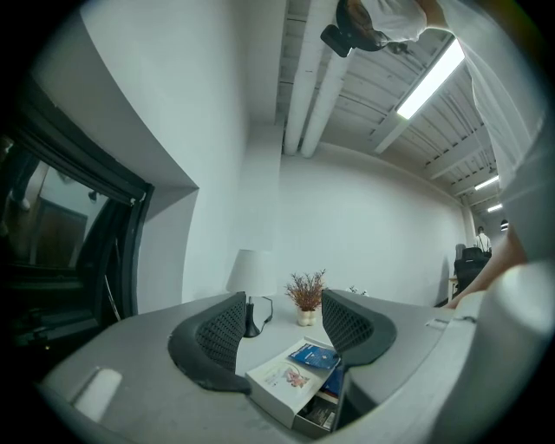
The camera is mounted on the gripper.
> The small vase @ (306, 318) or point (300, 151), which one's closer?
The small vase @ (306, 318).
> Which sits closer to the camera, point (228, 249) or point (286, 251), in this frame?
Point (228, 249).
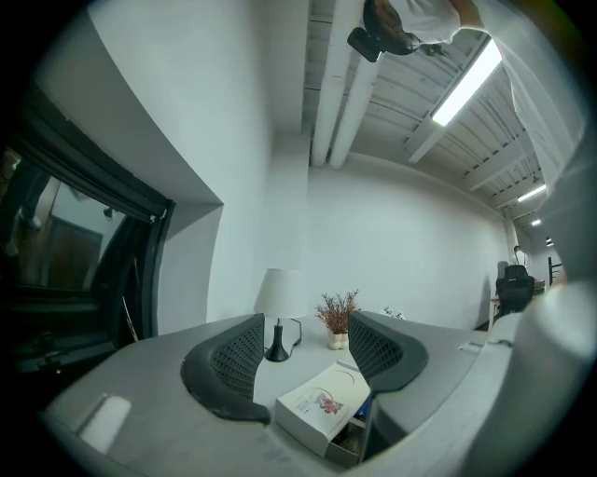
> Point (341, 256) or point (266, 333), which one's closer?
Point (266, 333).
> Which sits closer to the camera, point (267, 261) or point (358, 224), in this frame?
Point (267, 261).
